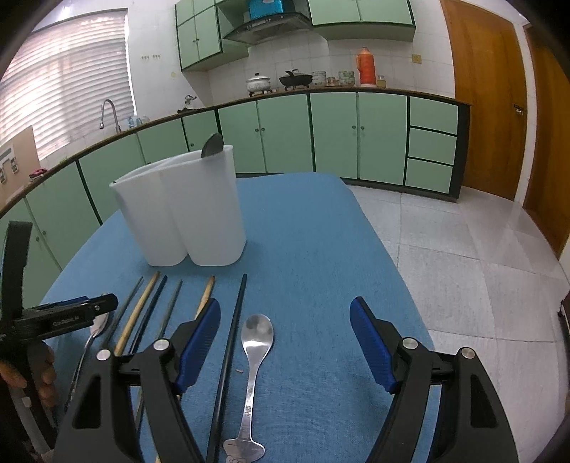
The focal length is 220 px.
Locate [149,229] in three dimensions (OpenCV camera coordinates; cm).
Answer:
(-15.5, -1.6, 21.8)

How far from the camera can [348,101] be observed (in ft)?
4.166

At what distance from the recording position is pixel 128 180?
179mm

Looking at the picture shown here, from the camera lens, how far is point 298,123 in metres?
1.549

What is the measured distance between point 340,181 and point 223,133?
6.194 feet

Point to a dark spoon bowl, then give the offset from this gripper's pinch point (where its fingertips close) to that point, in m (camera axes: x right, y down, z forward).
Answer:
(213,145), offset (-0.065, -0.124, 0.045)

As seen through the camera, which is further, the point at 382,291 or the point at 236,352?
the point at 382,291

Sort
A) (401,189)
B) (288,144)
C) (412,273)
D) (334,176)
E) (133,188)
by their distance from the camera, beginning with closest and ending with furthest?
(133,188), (334,176), (412,273), (401,189), (288,144)

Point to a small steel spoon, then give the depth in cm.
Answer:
[257, 338], 16.2 cm

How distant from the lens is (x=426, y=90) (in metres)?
1.272

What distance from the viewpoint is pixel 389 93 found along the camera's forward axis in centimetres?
109.6

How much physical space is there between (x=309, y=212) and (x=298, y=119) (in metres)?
1.519

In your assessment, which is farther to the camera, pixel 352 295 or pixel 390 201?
pixel 390 201

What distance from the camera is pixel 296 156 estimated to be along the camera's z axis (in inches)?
68.43

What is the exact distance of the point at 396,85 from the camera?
139.0 centimetres

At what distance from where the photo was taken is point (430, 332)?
0.622 meters

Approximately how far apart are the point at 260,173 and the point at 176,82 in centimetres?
151.4

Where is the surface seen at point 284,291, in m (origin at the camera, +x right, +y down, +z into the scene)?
(0.000, 0.046, 0.206)

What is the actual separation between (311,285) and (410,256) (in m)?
0.946
